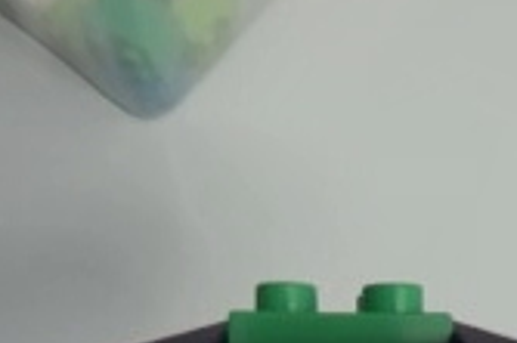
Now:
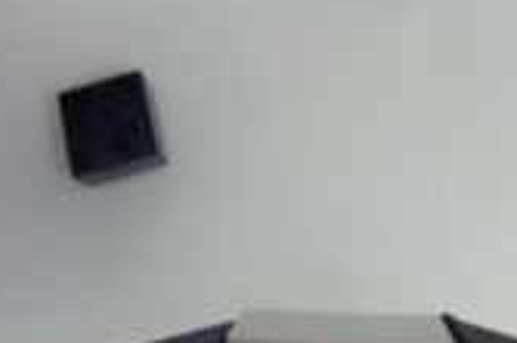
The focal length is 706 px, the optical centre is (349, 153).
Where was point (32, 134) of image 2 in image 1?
out of view
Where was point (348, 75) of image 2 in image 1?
[57, 221]
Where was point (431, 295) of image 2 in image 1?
out of view
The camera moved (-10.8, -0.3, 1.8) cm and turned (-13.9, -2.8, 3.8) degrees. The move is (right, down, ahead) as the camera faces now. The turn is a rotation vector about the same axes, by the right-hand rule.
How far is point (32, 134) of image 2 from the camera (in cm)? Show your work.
In image 1: out of view, so can't triangulate
Estimated depth ≈ 25.1 cm
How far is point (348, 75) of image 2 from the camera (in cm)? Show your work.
In image 1: (57, 221)
Lens distortion: too large to triangulate
Estimated depth ≈ 26.3 cm
